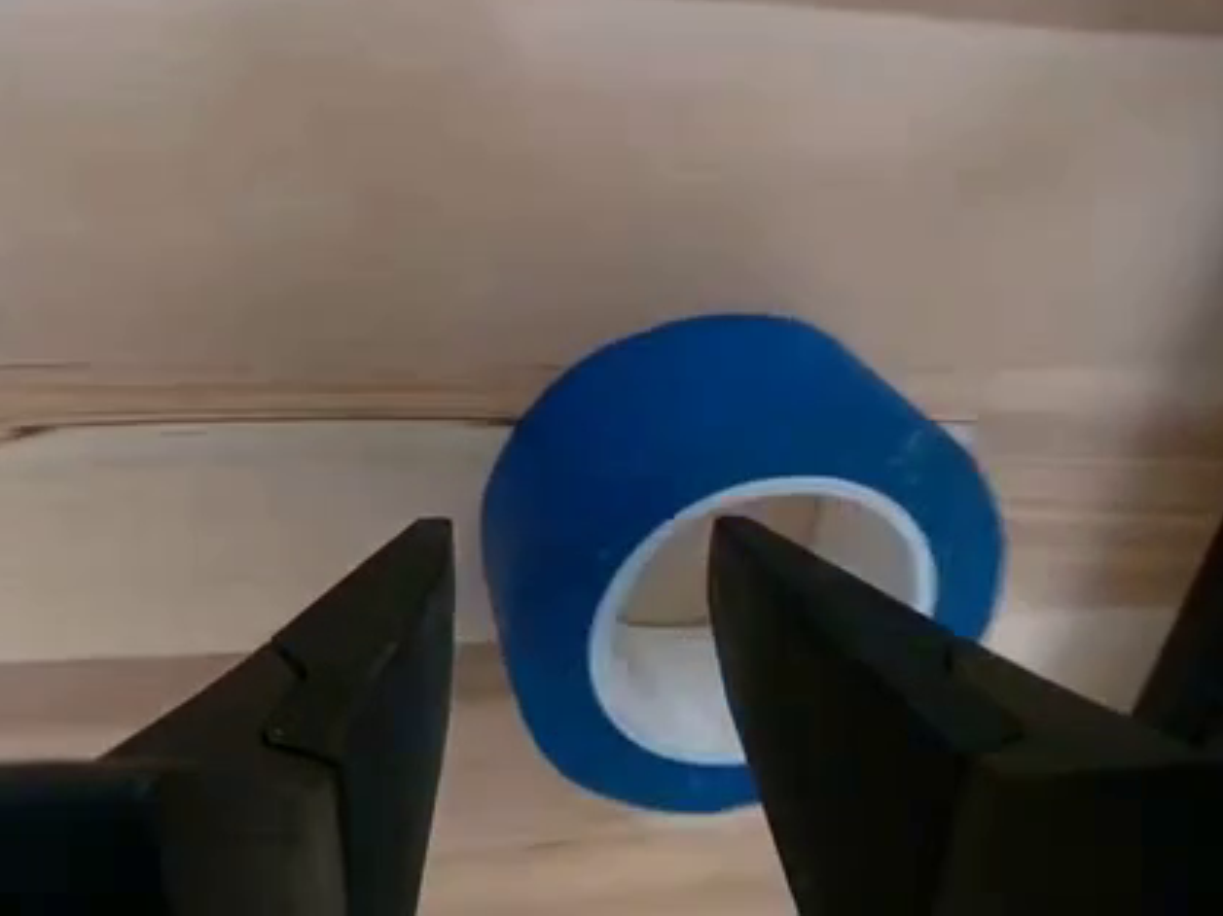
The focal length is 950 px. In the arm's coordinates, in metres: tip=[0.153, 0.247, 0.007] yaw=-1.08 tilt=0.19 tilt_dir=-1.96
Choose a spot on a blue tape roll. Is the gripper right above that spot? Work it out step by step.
Blue tape roll: at (725, 409)
Where the gripper would land: (597, 551)
Offset right in the picture ≈ 0.016 m
Offset up in the picture ≈ 0.014 m
Picture right, in the arm's axes = (cos(yaw), sin(yaw)) = (cos(-1.08), sin(-1.08)) = (0.471, -0.882)
Picture up, in the arm's axes = (-sin(yaw), cos(yaw)) = (0.882, 0.471)
Move = offset right × picture right + offset up × picture up = 0.016 × (0.471, -0.882) + 0.014 × (0.882, 0.471) = (0.020, -0.008) m
Target = tip + move = (0.153, 0.247) + (0.020, -0.008) = (0.173, 0.239) m
Length of the move = √(0.020² + (-0.008)²) = 0.022 m
Lined up (within 0.02 m)? 0.022 ≥ 0.02, so no
